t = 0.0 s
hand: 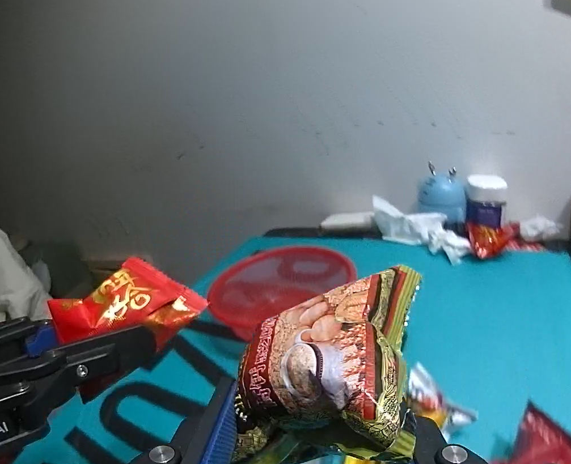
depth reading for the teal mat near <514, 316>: 339 millimetres.
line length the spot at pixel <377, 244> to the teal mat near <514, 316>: 271 millimetres.
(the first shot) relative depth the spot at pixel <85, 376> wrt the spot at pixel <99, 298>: -30 millimetres.
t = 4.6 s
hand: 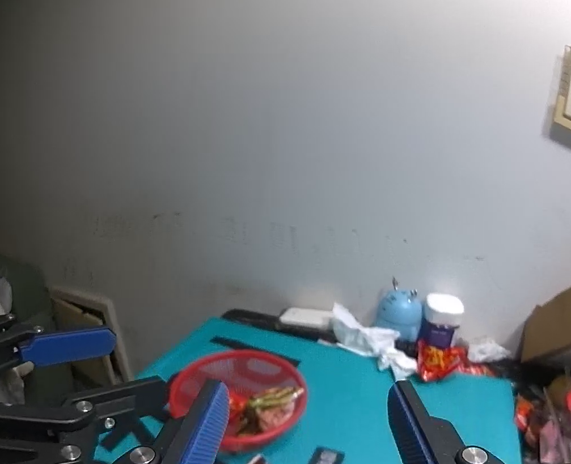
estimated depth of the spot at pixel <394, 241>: 608 millimetres.
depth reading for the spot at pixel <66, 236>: 967 millimetres.
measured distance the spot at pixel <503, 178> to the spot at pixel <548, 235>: 135 millimetres.
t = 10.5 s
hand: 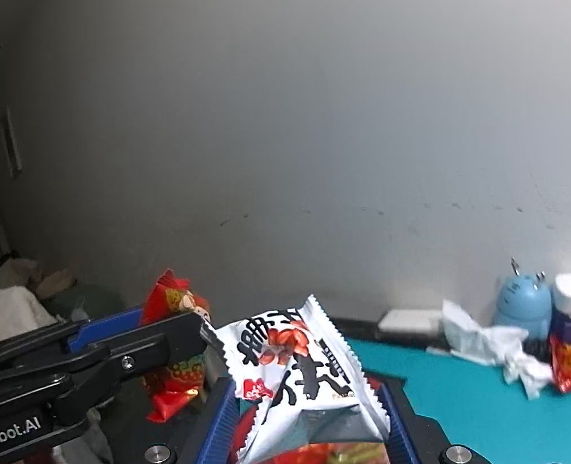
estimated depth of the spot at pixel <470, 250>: 460 millimetres.
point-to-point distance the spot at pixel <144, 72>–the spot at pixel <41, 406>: 835 millimetres.
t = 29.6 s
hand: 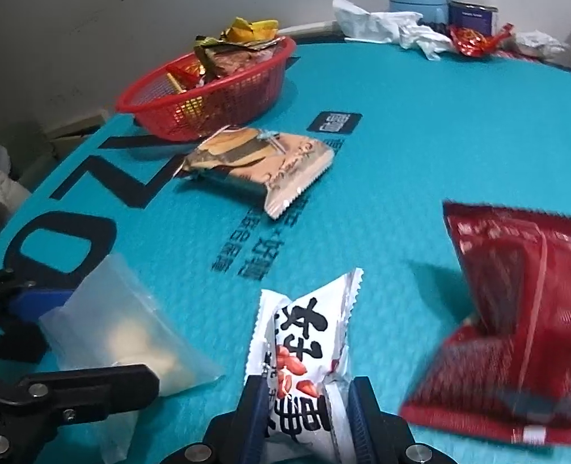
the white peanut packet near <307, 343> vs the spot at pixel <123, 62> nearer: The white peanut packet near <307, 343>.
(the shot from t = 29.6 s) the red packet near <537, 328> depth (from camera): 82 millimetres.
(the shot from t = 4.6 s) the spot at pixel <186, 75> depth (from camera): 676 millimetres.
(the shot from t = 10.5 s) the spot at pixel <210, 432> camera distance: 79 millimetres.
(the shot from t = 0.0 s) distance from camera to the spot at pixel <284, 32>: 588 millimetres.
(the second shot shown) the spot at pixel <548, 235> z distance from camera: 492 millimetres.
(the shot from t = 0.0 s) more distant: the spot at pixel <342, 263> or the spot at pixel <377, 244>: The spot at pixel <377, 244>.
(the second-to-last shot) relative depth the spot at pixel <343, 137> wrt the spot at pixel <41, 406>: 456 millimetres.
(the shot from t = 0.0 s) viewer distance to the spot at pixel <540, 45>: 406 millimetres.
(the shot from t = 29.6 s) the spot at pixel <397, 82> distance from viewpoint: 322 millimetres.
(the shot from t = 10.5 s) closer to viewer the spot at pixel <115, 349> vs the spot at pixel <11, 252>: The spot at pixel <115, 349>.
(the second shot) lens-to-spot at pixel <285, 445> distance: 383 millimetres.
